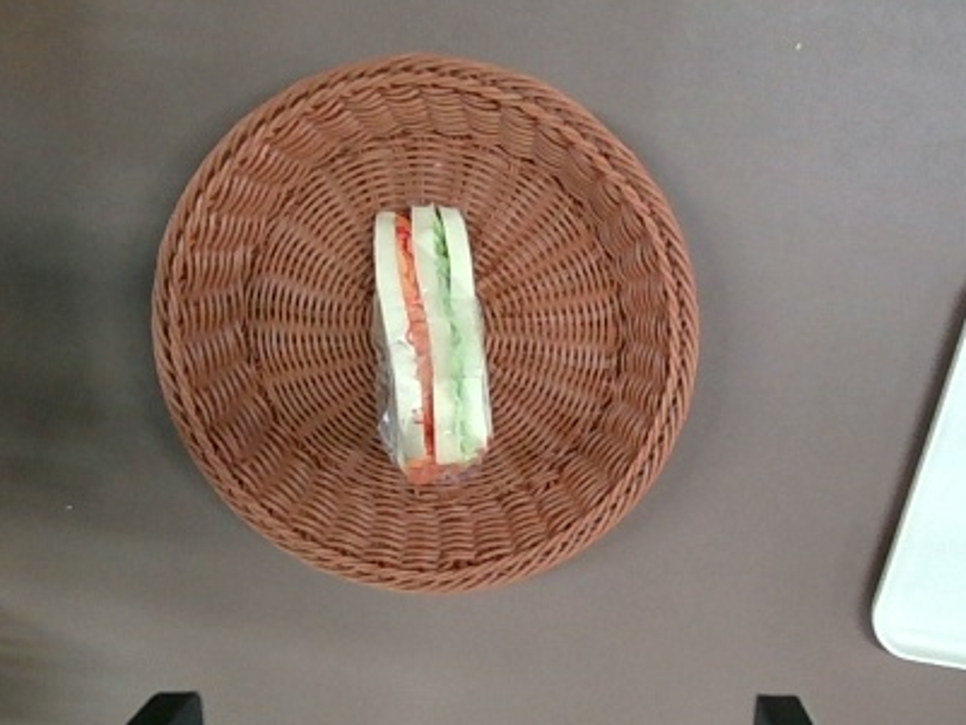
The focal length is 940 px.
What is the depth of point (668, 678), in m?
0.62
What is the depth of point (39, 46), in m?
0.51
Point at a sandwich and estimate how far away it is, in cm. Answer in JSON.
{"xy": [427, 338], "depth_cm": 46.5}
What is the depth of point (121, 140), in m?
0.52
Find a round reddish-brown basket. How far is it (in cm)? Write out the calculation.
Position in the image: (263, 425)
Endpoints: (161, 378), (692, 272)
Apparent size = √((692 - 161)² + (378 - 272)²) = 541 px
Physical size ≈ 29.3 cm
Depth = focal length · physical size / apparent size = 940 · 29.3 / 541 = 50.9 cm
